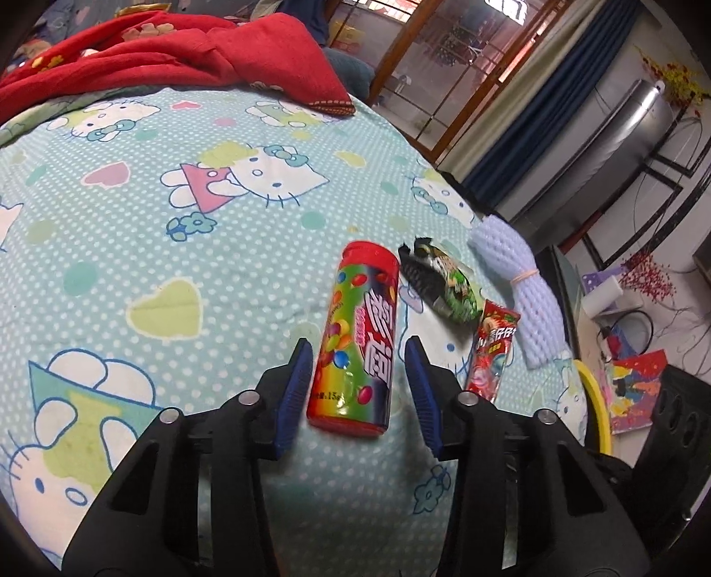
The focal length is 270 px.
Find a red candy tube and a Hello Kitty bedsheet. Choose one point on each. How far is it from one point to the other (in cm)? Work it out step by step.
Red candy tube: pixel (356, 337), depth ≈ 10.8 cm
Hello Kitty bedsheet: pixel (156, 222), depth ≈ 11.7 cm
Gap across the image ≈ 12.1 cm
Depth gap = 11.7 − 10.8 = 0.9 cm
Total distance = √(gap across the image² + depth gap²) = √(12.1² + 0.9²) = 12.1 cm
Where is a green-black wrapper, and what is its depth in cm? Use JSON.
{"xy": [445, 280], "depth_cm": 16.4}
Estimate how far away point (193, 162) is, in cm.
15.4
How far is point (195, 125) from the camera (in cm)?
18.0
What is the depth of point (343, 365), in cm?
10.1
